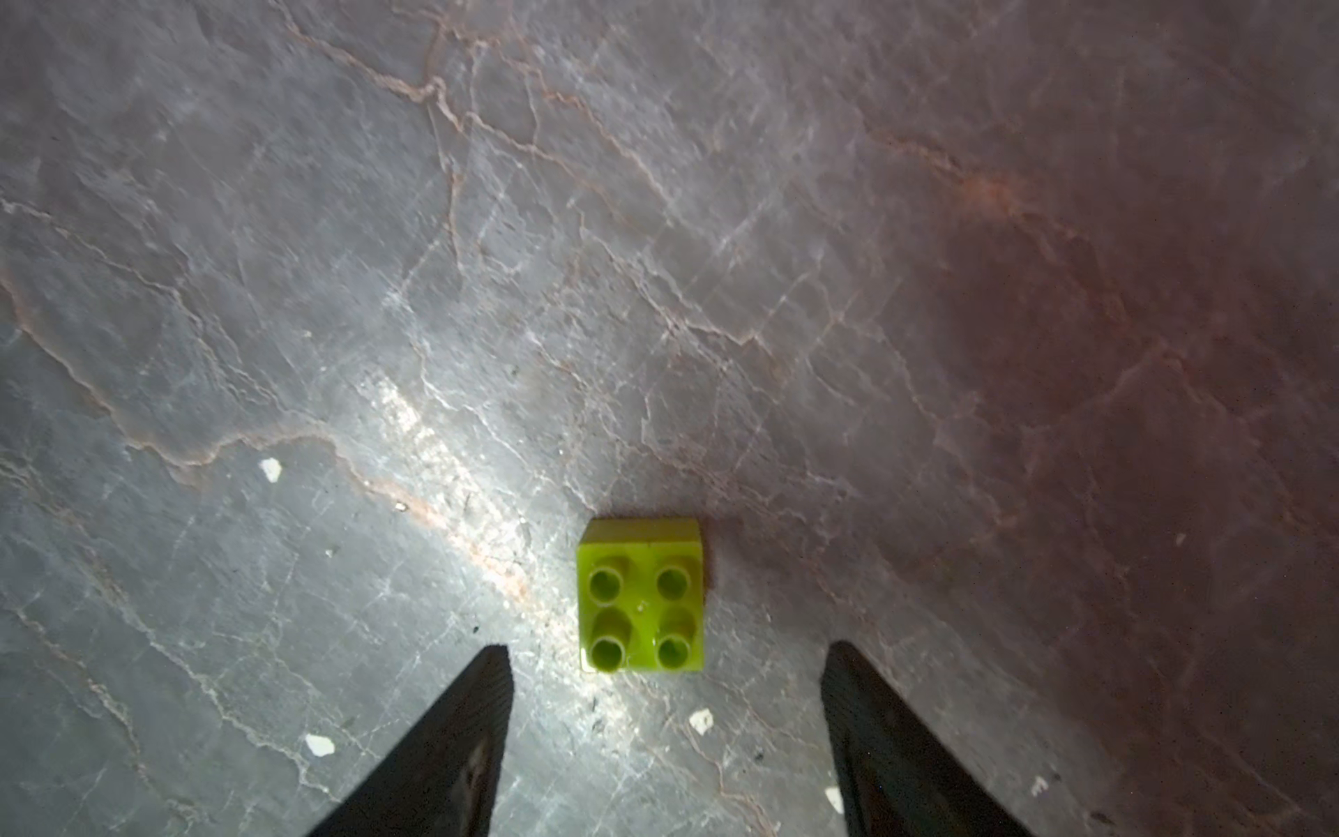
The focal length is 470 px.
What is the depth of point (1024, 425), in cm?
13.3
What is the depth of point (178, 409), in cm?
13.4
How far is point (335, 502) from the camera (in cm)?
13.6
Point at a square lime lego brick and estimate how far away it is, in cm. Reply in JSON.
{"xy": [639, 559], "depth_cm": 11.7}
